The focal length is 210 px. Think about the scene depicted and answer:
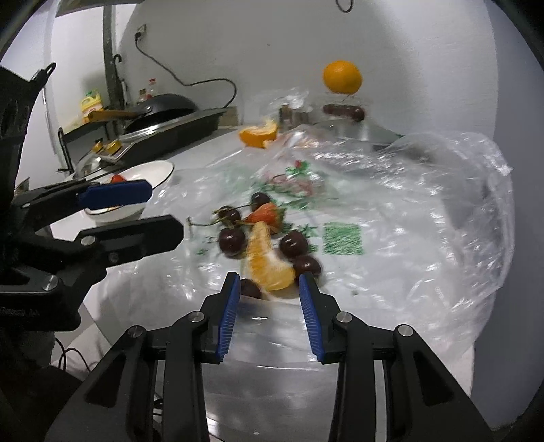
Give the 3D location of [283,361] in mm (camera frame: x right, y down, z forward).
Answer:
(9, 93, 118)

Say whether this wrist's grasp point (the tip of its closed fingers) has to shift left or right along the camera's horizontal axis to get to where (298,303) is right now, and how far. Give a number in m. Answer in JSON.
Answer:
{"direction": "right", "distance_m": 0.023}

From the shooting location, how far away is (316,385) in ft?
0.328

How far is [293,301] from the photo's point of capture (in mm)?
160

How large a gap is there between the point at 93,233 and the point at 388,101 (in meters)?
0.675

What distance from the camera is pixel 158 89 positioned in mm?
732

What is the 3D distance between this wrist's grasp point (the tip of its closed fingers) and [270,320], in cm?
4.1

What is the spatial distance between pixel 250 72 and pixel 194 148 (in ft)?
1.147

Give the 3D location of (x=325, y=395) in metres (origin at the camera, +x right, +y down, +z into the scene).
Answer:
(0.035, 0.106, 0.093)

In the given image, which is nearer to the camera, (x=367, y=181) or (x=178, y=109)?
(x=367, y=181)

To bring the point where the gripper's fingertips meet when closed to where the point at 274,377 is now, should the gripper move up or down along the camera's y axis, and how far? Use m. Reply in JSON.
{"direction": "down", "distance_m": 0.064}

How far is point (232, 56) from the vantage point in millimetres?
572

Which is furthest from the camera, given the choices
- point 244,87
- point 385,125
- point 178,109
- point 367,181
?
point 244,87

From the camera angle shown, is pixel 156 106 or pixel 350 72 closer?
pixel 350 72

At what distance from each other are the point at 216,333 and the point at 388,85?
0.668 metres

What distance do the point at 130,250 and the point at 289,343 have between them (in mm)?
118

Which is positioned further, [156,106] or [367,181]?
[156,106]

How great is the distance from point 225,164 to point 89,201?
166 millimetres

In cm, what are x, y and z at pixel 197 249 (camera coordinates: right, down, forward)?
(-7.6, 2.9, 21.0)

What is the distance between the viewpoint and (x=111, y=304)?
0.150 metres

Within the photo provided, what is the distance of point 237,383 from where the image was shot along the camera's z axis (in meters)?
0.105

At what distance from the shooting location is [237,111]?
702 millimetres

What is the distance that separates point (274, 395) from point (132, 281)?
0.165m

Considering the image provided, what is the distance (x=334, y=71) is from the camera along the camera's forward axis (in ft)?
1.210

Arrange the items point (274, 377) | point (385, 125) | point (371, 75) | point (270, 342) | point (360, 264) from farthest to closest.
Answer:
point (385, 125)
point (371, 75)
point (360, 264)
point (270, 342)
point (274, 377)

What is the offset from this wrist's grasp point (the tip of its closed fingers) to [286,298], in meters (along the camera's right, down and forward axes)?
(0.013, 0.025, 0.032)

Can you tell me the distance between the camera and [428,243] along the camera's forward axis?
0.151 metres
